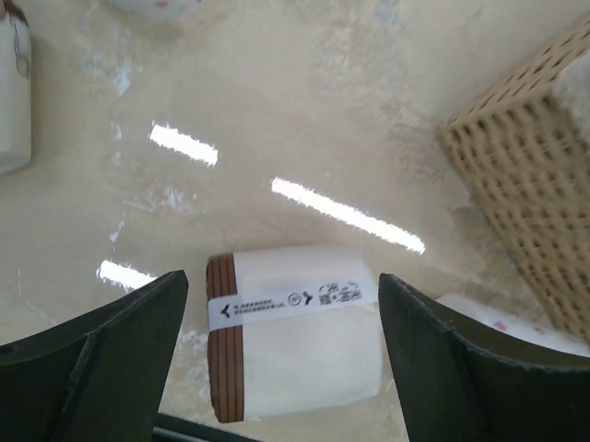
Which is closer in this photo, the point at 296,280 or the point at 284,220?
the point at 296,280

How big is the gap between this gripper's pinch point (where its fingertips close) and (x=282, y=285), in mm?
85

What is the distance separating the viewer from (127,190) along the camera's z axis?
30.1cm

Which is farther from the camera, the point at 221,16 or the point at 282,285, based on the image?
the point at 221,16

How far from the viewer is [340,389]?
22.7cm

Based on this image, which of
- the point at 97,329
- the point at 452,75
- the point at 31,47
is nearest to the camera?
the point at 97,329

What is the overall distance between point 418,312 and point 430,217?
10.73 inches

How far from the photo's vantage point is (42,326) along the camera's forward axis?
29.0cm

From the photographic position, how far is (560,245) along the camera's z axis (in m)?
0.30

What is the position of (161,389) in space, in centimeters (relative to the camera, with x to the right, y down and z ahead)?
(-4.8, 5.7, 12.3)

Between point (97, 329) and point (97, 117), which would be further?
point (97, 117)

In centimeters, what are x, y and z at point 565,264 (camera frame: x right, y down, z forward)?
(23.3, 3.6, 31.3)

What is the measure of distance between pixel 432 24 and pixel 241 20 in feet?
0.62

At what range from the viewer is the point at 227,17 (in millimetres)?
315

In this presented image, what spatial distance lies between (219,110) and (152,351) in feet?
0.81

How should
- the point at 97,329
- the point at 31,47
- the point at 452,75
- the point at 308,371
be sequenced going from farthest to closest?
the point at 452,75 > the point at 31,47 > the point at 308,371 > the point at 97,329

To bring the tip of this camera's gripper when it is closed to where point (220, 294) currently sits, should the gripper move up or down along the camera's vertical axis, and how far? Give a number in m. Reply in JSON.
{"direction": "down", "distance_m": 0.020}

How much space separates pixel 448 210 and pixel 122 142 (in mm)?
309

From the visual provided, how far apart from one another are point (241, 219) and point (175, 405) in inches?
6.78

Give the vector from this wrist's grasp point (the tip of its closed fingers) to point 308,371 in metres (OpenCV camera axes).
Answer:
(0.013, 0.066, 0.072)

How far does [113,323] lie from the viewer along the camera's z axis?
3.59 inches

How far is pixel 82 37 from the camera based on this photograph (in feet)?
0.96

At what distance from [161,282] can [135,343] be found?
30 millimetres

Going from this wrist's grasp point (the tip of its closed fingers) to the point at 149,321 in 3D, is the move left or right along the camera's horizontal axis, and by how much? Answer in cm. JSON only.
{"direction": "left", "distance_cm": 3.9}

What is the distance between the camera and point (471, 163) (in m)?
0.33

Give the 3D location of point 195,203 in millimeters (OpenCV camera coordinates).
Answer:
(-91, -18, 312)

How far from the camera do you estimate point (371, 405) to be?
1.134 ft
